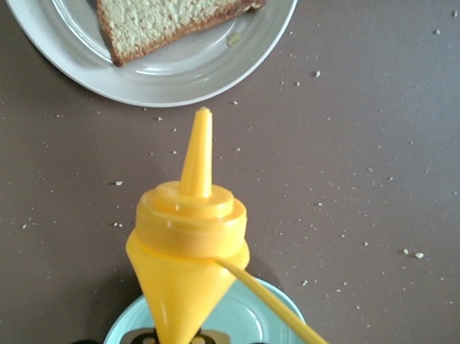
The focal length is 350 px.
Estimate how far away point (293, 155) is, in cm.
30.1
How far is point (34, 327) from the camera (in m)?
0.315
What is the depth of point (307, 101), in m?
0.289
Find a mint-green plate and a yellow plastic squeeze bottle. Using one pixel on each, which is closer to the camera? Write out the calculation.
Mint-green plate: at (239, 316), depth ≈ 33.8 cm
Yellow plastic squeeze bottle: at (192, 221), depth ≈ 11.6 cm
Compare the depths: 11.6 < 33.8
Closer: yellow plastic squeeze bottle
